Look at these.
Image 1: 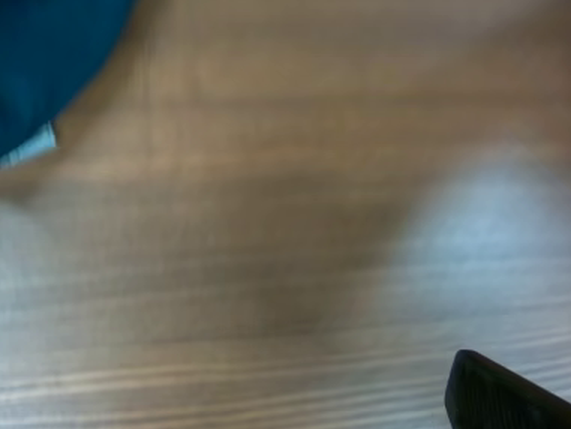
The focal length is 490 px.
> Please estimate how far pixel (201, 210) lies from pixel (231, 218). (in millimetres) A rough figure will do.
23 mm.
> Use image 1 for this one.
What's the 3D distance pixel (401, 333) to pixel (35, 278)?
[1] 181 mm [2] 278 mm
2
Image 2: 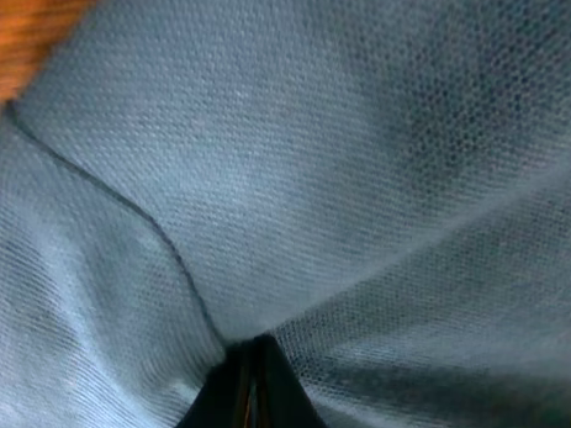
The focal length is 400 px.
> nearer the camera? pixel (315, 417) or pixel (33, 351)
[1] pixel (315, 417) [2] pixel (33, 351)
1
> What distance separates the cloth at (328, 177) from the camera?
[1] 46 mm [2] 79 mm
2
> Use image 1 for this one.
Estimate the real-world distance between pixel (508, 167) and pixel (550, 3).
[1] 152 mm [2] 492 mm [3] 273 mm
1
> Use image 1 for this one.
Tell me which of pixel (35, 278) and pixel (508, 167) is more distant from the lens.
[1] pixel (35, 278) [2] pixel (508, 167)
2
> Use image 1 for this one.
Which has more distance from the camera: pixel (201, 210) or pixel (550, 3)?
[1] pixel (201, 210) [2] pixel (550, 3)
2
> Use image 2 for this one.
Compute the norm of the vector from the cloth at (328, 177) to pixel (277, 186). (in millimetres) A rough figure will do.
10 mm.
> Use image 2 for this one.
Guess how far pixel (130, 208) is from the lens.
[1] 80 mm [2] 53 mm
1
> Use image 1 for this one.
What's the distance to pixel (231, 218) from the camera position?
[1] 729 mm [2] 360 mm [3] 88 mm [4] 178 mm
2
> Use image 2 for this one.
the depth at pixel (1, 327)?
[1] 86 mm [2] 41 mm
1
